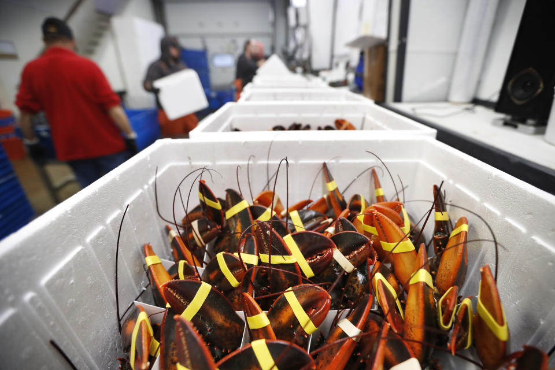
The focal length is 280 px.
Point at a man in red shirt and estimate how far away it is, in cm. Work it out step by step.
Position in the image: (73, 108)
Edges: (42, 25), (106, 171)
Size in the image = √((106 - 42)² + (171 - 25)²) = 159 px
Physical size ≈ 95.0 cm
Depth = focal length × physical size / size in the image = 280 × 95.0 / 159 = 167.3 cm
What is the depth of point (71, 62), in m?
1.551
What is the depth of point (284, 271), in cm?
77.5
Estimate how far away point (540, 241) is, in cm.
68.2
